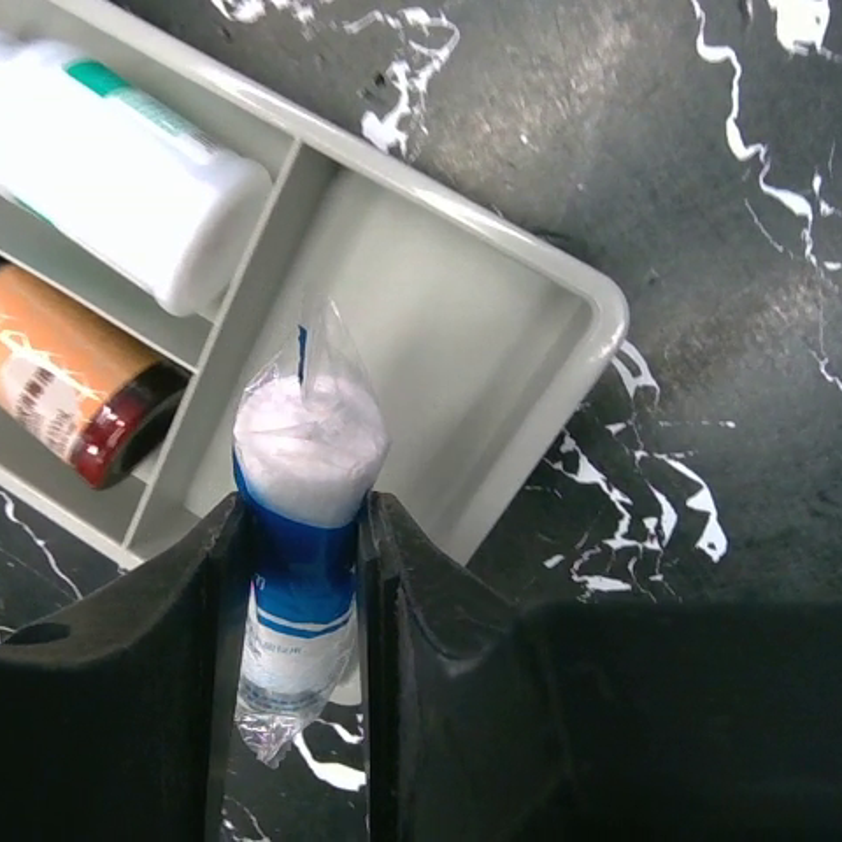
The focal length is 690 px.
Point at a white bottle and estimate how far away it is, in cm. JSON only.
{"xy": [74, 144], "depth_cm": 17.0}
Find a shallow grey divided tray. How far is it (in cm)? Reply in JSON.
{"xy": [485, 332], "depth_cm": 19.6}
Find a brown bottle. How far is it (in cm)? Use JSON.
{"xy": [83, 385], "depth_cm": 18.9}
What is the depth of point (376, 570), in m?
0.105
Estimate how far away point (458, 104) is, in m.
0.180
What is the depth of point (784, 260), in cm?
17.1
